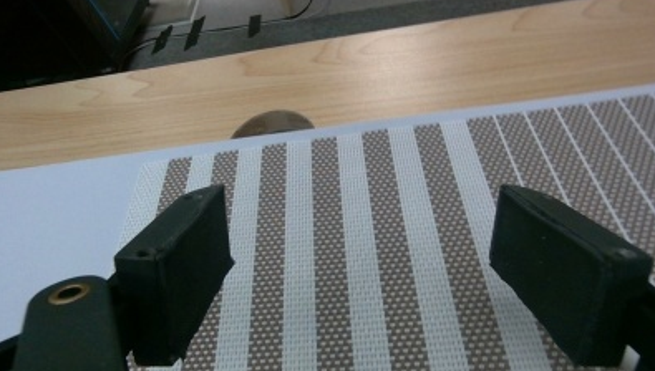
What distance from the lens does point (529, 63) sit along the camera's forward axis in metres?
0.197

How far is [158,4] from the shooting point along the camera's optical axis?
5.348 ft

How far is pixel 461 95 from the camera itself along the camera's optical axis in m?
0.193

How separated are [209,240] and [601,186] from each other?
135 millimetres

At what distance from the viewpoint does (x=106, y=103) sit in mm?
237

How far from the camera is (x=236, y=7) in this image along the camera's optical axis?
1.507 m

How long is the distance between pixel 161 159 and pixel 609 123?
0.640 ft

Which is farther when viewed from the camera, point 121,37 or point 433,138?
point 121,37

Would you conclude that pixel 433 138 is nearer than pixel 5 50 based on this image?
Yes

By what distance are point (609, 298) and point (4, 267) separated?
8.15 inches

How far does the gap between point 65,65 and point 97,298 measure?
154.7 centimetres

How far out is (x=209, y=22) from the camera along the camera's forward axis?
1.479 meters

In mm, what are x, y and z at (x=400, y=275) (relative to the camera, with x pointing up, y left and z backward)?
(-31, -25, -123)

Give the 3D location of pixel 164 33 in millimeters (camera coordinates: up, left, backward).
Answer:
(627, 670, -1480)

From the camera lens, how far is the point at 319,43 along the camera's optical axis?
23.6 centimetres

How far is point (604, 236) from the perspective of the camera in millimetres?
66

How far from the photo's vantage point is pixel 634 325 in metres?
0.061

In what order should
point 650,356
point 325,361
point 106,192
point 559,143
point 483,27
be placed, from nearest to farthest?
point 650,356
point 325,361
point 559,143
point 106,192
point 483,27

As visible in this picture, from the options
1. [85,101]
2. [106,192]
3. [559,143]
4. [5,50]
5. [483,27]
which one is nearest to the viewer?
[559,143]

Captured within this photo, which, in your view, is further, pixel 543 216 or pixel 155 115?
pixel 155 115

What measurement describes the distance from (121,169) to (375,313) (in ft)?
0.446

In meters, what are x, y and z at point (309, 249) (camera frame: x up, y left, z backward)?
(-0.024, 0.007, -0.134)

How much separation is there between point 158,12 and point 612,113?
6.029ft
